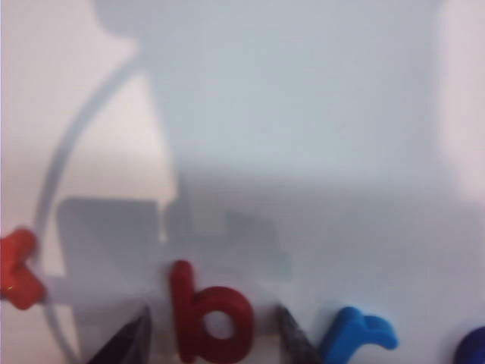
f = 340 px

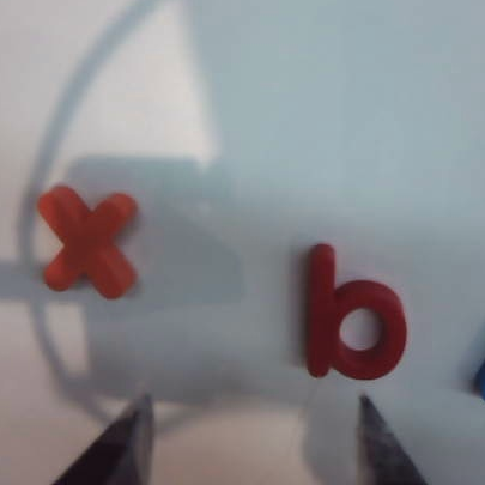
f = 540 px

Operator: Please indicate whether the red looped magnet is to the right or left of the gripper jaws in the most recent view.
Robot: right
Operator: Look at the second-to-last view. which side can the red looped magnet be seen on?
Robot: left
